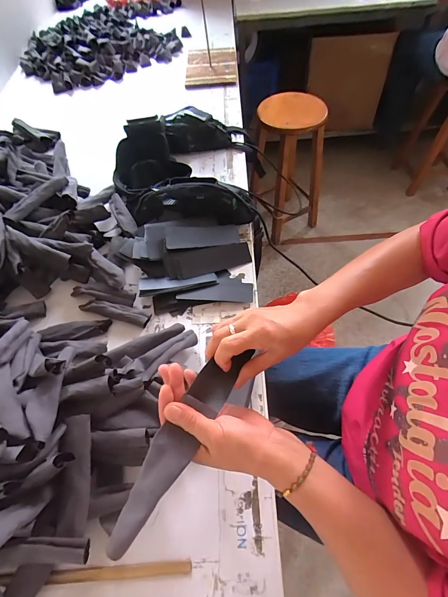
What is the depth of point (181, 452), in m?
0.310
